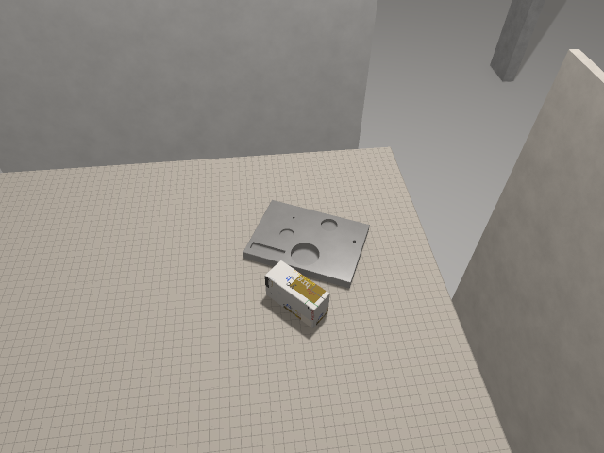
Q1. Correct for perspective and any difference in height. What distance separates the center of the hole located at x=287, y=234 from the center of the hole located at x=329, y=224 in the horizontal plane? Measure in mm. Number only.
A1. 74

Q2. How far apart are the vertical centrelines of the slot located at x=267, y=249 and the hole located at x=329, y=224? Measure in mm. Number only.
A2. 115

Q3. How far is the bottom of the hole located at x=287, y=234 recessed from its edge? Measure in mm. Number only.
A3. 4

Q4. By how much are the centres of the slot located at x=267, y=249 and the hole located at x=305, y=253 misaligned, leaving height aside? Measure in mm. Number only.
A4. 61

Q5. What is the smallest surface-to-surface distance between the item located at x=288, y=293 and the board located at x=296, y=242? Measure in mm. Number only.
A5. 20

